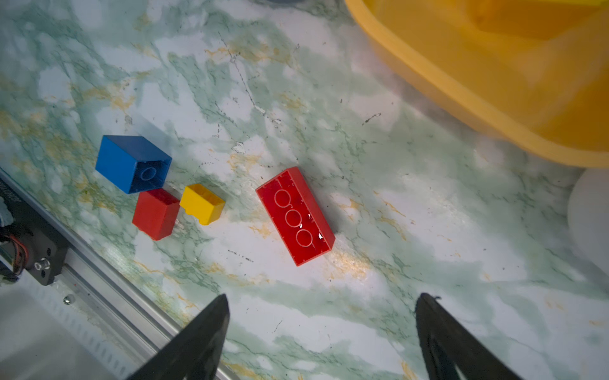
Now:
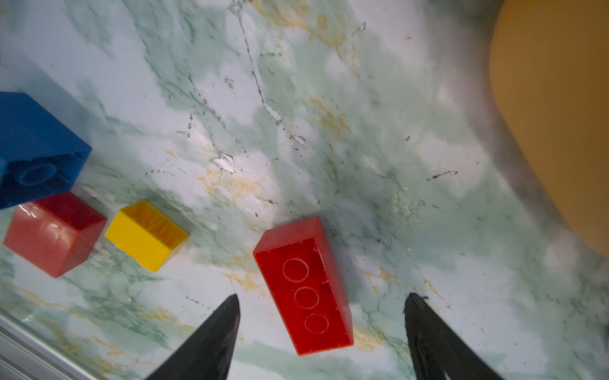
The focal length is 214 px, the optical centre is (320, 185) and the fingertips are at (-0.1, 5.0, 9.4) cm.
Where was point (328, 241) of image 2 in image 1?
[307, 183]
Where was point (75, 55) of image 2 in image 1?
[163, 109]
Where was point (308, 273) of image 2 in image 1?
[290, 199]
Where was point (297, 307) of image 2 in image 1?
[288, 226]
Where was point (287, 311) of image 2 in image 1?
[283, 231]
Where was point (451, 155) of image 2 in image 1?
[373, 103]
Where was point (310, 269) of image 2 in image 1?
[291, 195]
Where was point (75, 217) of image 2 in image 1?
[165, 199]
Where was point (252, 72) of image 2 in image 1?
[246, 90]
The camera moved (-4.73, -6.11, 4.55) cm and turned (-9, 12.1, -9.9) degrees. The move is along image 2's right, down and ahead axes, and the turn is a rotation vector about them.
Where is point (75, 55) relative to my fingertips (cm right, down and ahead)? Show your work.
In image 1: (163, 109)
Lens distortion: small
Corrected for the turn = (163, 109) rotated by (9, -12.1, 9.9) degrees = (83, 6)
Parallax in y = 6 - 55 = -49 px
Pixels from centre = 6 - 185 = -179 px
Depth = (focal length * move down - pixels from centre * move ahead) / parallax = (214 * (-6.11) - (-179) * 4.55) / (-49) = (-1307.54 - (-814.45)) / (-49) = -493.09 / (-49) = 10.1 cm
Right of the camera ~ -11.7 cm
Down from the camera ~ -5.8 cm
Offset = (right, down, depth) - fingertips = (-11.7, -5.8, 10.1) - (-0.1, 5.0, 9.4) = (-11.6, -10.8, 0.7) cm
Between the fingers? no
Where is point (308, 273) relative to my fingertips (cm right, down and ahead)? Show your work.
In image 1: (290, 199)
Lens distortion: small
Corrected for the turn = (290, 199) rotated by (9, -12.1, 9.9) degrees = (243, 155)
Parallax in y = 155 - 273 = -118 px
Pixels from centre = 155 - 185 = -30 px
Depth = (focal length * move down - pixels from centre * move ahead) / parallax = (214 * (-6.11) - (-30) * 4.55) / (-118) = (-1307.54 - (-136.5)) / (-118) = -1171.04 / (-118) = 9.9 cm
Right of the camera ~ -0.5 cm
Down from the camera ~ 3.9 cm
Offset = (right, down, depth) - fingertips = (-0.5, 3.9, 9.9) - (-0.1, 5.0, 9.4) = (-0.4, -1.1, 0.5) cm
Between the fingers? maybe
